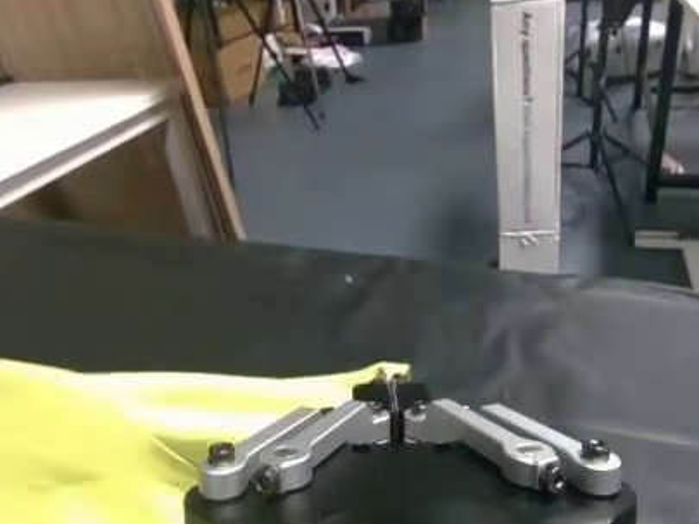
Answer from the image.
[request] Tell me how far into the scene point (270, 276) sits, measured from the camera.
[reply] The camera is 46.4 centimeters from point (270, 276).
[request] Tell me how far into the scene point (168, 159) sits, measured from the camera.
[reply] The camera is 121.9 centimeters from point (168, 159).
[request] Tell me how far into the scene point (275, 207) sits, measured from the camera.
[reply] The camera is 245.3 centimeters from point (275, 207).
[request] Tell me how far into the scene point (16, 112) sits, measured from the camera.
[reply] The camera is 112.7 centimeters from point (16, 112).
[request] Tell me how far into the scene point (501, 349) sits, measured from the camera.
[reply] The camera is 35.5 centimeters from point (501, 349).
[request] Tell me how far into the scene point (403, 202) sits, measured from the camera.
[reply] The camera is 230.9 centimeters from point (403, 202).
[request] How far into the scene is point (168, 43), counting from the camera?
[reply] 107.8 centimeters.
[request] Measure point (168, 43) to point (403, 202), straight line.
[reply] Straight line: 136.5 centimeters.
